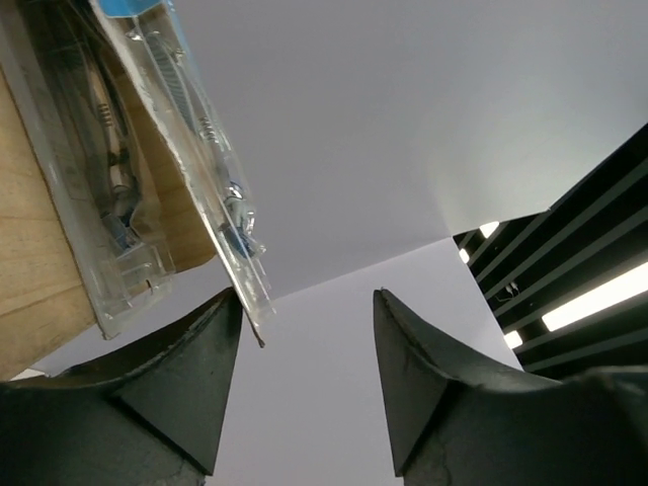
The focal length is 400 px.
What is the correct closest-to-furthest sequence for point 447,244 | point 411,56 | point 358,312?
point 411,56 < point 358,312 < point 447,244

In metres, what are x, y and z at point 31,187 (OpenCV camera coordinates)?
(-0.086, -0.018, 0.116)

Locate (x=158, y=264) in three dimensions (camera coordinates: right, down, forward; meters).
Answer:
(-0.087, 0.009, 0.210)

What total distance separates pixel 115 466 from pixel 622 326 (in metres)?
2.677

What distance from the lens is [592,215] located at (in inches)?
80.04

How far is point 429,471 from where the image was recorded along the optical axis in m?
0.076

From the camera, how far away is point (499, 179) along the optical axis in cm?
76.9

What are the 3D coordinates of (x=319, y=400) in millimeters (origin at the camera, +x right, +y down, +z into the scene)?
(-5, 318, 827)

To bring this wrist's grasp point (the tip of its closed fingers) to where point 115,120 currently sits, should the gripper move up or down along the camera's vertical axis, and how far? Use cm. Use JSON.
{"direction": "up", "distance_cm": 7.1}

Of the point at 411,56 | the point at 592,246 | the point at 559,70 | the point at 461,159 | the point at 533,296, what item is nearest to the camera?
the point at 411,56

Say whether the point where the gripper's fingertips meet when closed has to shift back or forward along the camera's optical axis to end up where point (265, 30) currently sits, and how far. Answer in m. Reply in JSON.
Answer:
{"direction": "forward", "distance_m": 0.191}

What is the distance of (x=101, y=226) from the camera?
0.150 metres

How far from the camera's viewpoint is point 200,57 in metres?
0.341

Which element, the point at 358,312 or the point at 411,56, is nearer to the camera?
the point at 411,56

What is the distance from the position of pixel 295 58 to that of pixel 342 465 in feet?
2.396

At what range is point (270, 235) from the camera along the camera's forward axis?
654mm

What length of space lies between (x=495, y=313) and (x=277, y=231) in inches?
115.37

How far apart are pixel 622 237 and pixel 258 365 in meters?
1.965

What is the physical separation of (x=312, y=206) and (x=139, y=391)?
55.9 centimetres

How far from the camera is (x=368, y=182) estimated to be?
618 mm

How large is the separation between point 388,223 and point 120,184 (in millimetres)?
644

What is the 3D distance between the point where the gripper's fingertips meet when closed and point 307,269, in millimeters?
682

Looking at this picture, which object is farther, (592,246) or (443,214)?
(592,246)

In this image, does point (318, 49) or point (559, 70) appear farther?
point (559, 70)

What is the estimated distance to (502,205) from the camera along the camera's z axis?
894 millimetres

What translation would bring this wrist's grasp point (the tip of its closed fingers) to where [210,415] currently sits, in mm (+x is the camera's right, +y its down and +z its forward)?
(-26, 29, -41)

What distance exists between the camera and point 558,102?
23.09 inches
